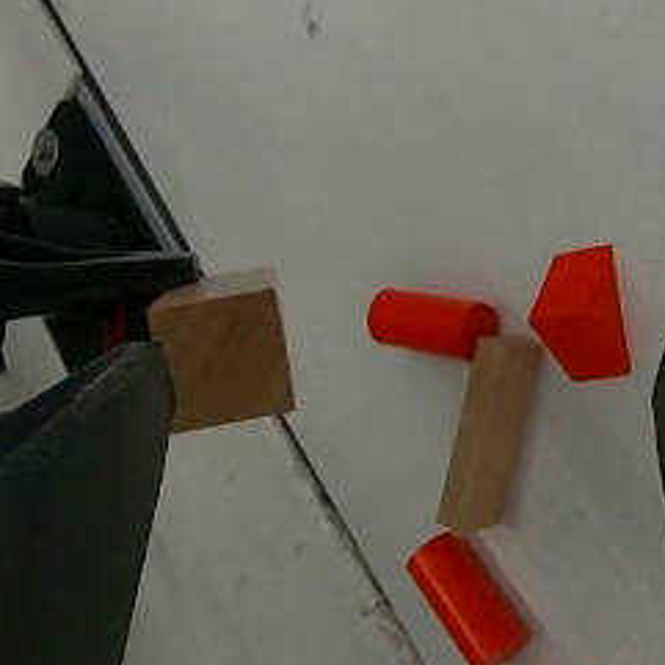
Query: Which half of the photo, right or left, would you crop off to keep the small tan block at (506, 365)?
Result: Left
Query: Between saying the small tan block at (506, 365) is on the photo's right and saying it is on the photo's left, which is accurate, the first or the second?
Result: The first
Query: Someone sees this photo reflected in a mirror. Which half, right or left, should they look at to find the red cylinder at (475, 608)?
Result: Left
